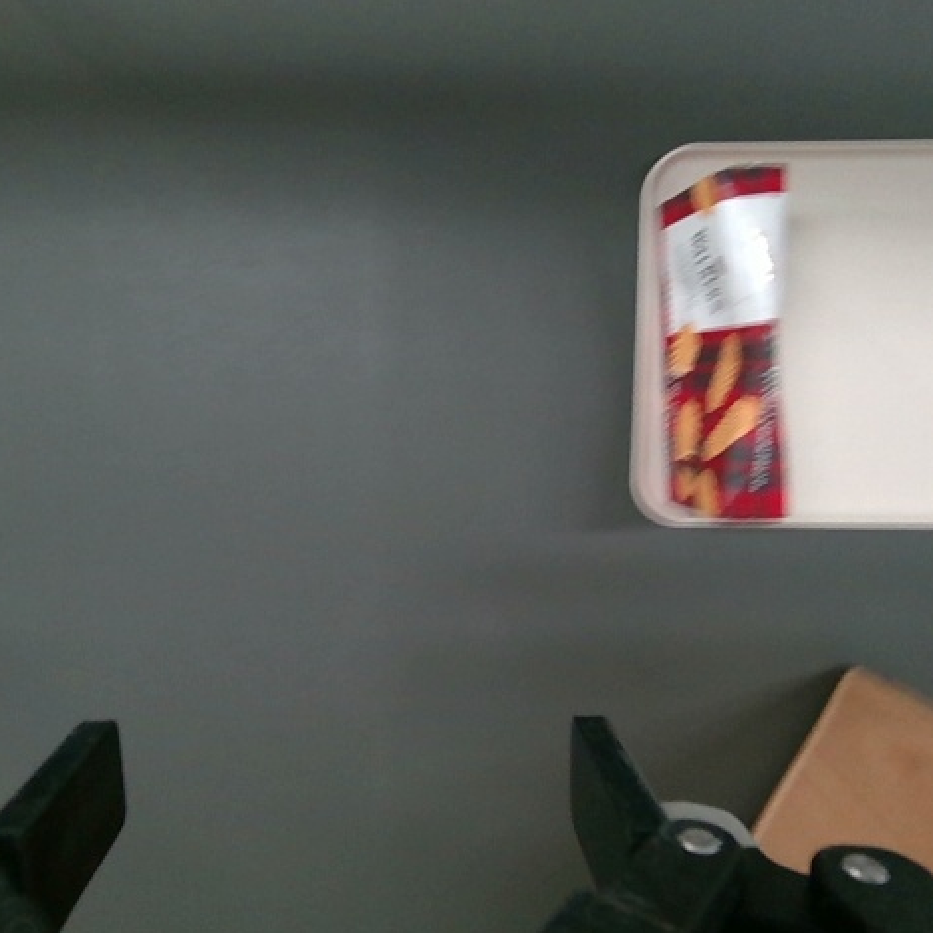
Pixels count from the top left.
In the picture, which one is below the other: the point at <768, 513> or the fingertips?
The fingertips.

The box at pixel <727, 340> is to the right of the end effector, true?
Yes

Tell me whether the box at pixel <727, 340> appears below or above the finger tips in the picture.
Above.

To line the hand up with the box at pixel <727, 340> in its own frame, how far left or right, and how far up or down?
Right 0.217 metres; up 0.085 metres.

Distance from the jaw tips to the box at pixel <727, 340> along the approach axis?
Approximately 0.324 metres.

